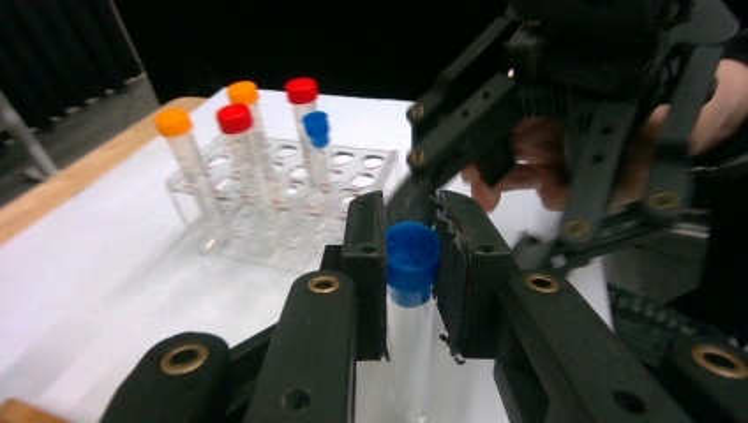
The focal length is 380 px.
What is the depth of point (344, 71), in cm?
104.9
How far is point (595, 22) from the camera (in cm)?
12.7
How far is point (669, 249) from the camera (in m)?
1.015
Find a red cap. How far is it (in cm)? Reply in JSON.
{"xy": [302, 90], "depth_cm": 25.7}
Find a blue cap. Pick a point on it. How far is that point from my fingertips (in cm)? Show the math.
Where the fingertips would meet: pixel (406, 237), depth: about 11.4 cm
Blue cap: pixel (413, 251), depth: about 8.8 cm
Ahead = object depth - fingertip depth = 8.8 - 11.4 = -2.6 cm
Right of the fingertips: about 0.0 cm
Down from the fingertips: about 0.1 cm
Distance = sqrt(ahead^2 + right^2 + down^2) = sqrt((-2.6)^2 + 0.0^2 + 0.1^2) = 2.6 cm
